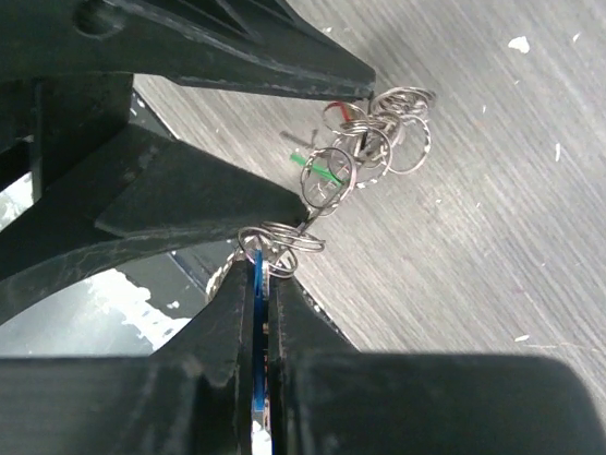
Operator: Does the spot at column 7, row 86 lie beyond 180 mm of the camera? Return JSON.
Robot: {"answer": false}
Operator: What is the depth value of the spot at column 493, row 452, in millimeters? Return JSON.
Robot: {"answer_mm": 32}
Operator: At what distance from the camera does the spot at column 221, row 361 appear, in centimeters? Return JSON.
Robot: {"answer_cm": 7.5}
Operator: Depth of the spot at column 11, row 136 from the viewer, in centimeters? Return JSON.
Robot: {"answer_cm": 11.9}
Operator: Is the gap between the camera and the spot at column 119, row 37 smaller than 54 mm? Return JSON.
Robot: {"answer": false}
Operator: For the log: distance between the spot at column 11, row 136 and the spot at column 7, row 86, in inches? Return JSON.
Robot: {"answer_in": 0.6}
